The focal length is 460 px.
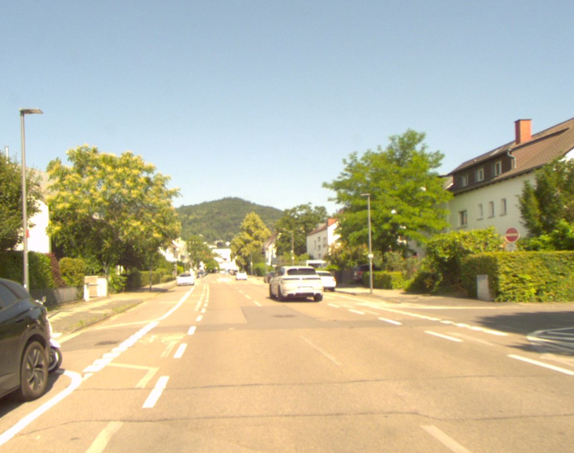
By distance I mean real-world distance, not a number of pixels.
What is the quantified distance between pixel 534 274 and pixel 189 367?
15.9m

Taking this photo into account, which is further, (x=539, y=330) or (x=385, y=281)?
(x=385, y=281)

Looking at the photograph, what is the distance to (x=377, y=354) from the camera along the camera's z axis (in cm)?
896

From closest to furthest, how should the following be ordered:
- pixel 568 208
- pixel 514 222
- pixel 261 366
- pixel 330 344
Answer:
pixel 261 366
pixel 330 344
pixel 568 208
pixel 514 222

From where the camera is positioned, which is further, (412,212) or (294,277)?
(412,212)

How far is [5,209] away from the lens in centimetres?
1349

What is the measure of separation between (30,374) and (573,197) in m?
21.7

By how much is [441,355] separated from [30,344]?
7.15 m

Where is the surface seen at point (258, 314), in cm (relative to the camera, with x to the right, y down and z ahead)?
(-118, 340, 1734)

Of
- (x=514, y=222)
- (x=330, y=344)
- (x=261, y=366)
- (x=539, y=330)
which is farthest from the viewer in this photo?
(x=514, y=222)

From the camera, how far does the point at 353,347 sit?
9.82m

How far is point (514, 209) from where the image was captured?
1122 inches

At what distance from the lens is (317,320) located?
1520 cm

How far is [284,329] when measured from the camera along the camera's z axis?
42.3 feet

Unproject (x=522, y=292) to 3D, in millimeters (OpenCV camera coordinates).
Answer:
(9017, 2687, 18935)

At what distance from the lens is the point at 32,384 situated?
5257 mm

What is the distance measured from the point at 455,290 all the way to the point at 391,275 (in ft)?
22.3

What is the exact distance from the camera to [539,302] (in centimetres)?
1894

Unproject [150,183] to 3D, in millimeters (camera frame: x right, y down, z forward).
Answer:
(-10155, -3087, 33226)

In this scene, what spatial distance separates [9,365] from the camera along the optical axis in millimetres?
4677

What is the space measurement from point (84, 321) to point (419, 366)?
38.9ft

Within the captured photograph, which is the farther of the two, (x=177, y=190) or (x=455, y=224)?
(x=455, y=224)

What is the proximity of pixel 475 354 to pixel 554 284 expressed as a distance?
39.3ft
